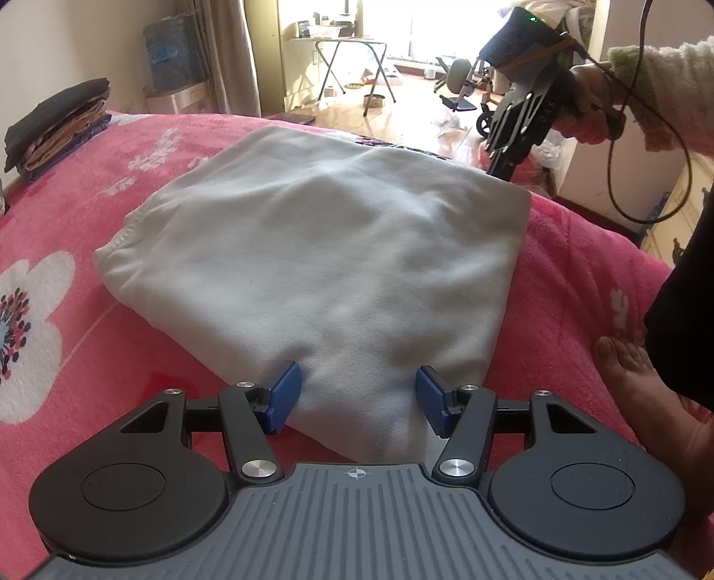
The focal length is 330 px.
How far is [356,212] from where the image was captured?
0.743ft

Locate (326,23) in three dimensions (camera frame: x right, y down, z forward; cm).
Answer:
(-17.4, -152.8, 142.4)

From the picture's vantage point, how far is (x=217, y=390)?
188mm

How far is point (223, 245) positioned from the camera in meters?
0.214

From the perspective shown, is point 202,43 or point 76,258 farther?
point 202,43

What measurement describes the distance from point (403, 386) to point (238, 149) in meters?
0.275

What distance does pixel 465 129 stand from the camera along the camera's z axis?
166.1cm

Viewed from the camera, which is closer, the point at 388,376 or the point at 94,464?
the point at 94,464

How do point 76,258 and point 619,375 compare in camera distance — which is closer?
point 619,375

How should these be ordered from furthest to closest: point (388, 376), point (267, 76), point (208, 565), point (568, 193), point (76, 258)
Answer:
point (267, 76) → point (568, 193) → point (76, 258) → point (388, 376) → point (208, 565)

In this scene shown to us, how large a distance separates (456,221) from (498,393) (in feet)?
0.392

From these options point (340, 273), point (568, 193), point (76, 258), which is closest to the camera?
point (340, 273)

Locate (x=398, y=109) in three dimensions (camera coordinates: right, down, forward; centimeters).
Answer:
(24.5, -112.2, 178.8)

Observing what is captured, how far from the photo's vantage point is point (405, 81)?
2189 millimetres

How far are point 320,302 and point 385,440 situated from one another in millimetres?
82

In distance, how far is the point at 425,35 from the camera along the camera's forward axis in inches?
87.96

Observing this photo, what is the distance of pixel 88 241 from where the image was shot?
26.8 cm

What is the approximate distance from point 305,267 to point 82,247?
26.4 centimetres

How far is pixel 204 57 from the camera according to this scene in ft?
3.899

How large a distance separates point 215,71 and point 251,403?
1.699 m

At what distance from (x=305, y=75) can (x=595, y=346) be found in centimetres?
203.5

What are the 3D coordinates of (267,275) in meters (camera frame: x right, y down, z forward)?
(-0.054, -0.013, 0.200)

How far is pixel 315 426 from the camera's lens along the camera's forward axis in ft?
0.520
